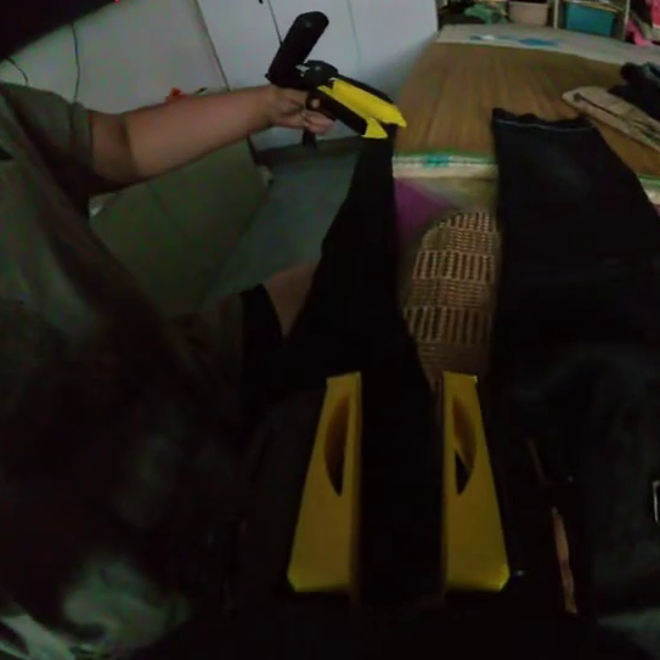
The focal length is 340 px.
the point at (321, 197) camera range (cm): 204.3
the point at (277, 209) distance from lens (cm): 209.1
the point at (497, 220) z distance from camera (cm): 31.9
